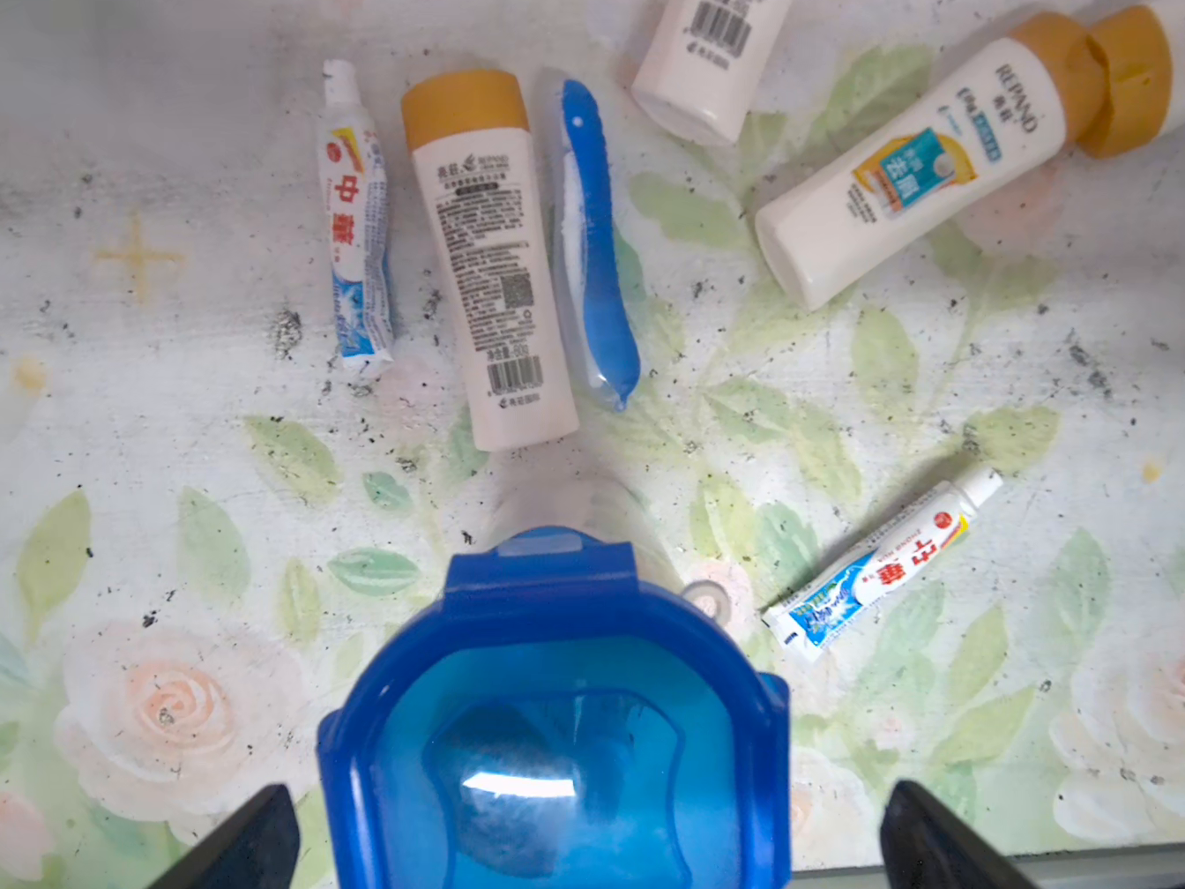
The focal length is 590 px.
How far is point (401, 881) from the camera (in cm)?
10.6
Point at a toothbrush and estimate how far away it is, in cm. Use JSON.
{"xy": [594, 238], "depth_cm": 21.3}
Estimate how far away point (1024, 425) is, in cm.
24.3
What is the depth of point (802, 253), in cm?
20.4
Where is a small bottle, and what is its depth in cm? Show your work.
Pixel: (487, 257)
Endpoints: (442, 270), (546, 245)
Span in pixels = √((546 − 442)² + (270 − 245)²) = 107 px
Physical span ≈ 3.7 cm
Depth = focal length × physical span / span in pixels = 590 × 3.7 / 107 = 20.4 cm
